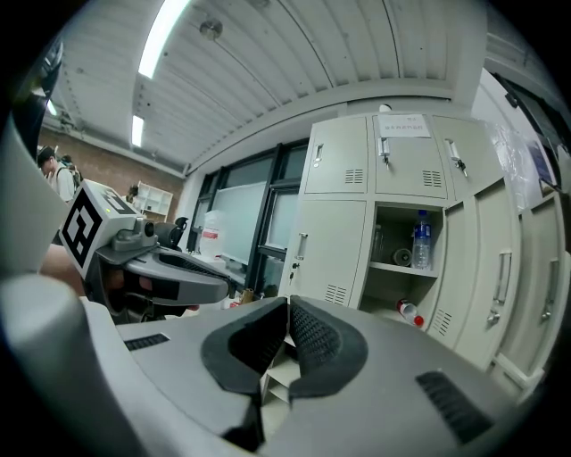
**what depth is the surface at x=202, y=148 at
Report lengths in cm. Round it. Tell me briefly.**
The range from the camera to the surface at x=202, y=148 is 262 cm.

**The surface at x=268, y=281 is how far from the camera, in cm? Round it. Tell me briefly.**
The surface at x=268, y=281 has a depth from the camera of 175 cm.

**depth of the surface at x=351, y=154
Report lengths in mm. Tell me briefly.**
The range from the camera to the surface at x=351, y=154 is 500 mm.

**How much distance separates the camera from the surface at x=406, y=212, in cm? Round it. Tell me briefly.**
The distance between the lens and the surface at x=406, y=212 is 43 cm.

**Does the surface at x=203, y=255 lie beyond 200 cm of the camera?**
no

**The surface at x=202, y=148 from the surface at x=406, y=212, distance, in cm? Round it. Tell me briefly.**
Measured in 3D, the distance from the surface at x=202, y=148 to the surface at x=406, y=212 is 383 cm.

